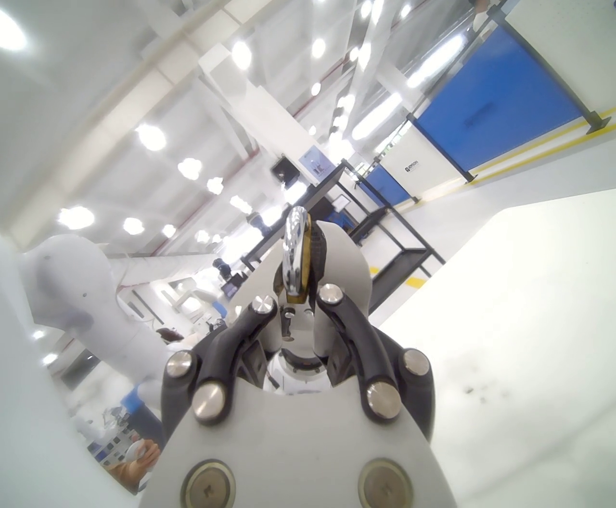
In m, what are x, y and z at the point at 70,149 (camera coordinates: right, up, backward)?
(-2.867, 1.145, -2.624)

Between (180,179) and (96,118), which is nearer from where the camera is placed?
(96,118)

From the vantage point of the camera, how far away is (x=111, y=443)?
3.179 m

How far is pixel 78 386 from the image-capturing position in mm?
3810

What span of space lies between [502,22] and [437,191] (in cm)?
217.3

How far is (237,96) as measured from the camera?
10.514ft

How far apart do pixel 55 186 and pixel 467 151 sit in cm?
495.8

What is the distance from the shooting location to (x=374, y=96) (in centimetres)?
513.5

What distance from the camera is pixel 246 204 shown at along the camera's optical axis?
5.481m

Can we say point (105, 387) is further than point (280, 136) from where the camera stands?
Yes

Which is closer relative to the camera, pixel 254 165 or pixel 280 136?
pixel 280 136

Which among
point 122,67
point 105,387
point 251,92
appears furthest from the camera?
point 105,387

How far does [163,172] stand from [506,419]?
4749 mm

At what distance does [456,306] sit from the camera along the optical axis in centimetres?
43.8

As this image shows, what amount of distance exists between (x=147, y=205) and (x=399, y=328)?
4.862 meters

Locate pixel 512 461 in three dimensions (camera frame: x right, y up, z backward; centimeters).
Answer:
(20.2, -21.2, -19.6)

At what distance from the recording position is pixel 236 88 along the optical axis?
3.135 meters

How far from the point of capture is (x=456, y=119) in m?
2.376

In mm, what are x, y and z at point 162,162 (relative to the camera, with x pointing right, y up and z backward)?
(-2364, 1335, -3745)

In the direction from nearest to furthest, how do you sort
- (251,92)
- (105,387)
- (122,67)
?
(122,67) → (251,92) → (105,387)

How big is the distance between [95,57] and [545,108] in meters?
4.212

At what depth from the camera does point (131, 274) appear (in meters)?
4.598

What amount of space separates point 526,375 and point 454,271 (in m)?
0.318
